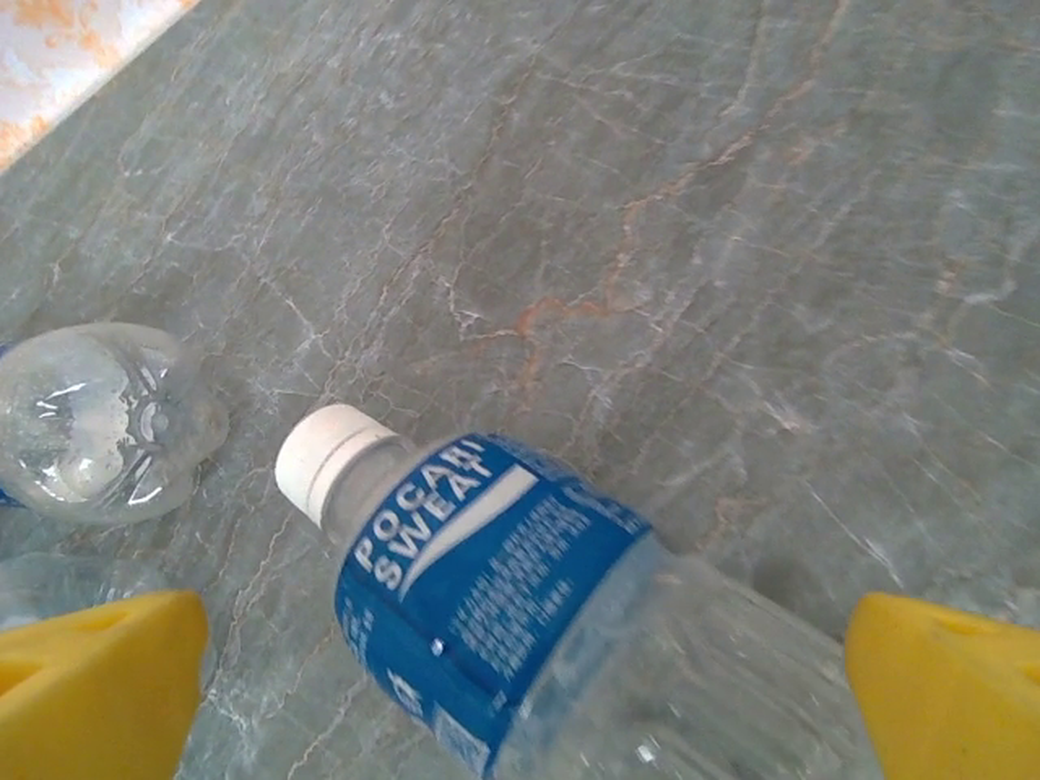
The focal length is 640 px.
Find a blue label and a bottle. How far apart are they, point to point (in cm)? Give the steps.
Blue label: pixel (478, 559), depth ≈ 12.0 cm
Bottle: pixel (109, 415), depth ≈ 17.9 cm
Offset across the image ≈ 11.2 cm
Depth offset = 17.9 − 12.0 = 5.9 cm
Total distance = √(offset across the image² + depth offset²) = √(11.2² + 5.9²) = 12.7 cm
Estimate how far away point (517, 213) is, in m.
0.216
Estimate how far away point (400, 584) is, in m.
0.122
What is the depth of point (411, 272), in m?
0.223
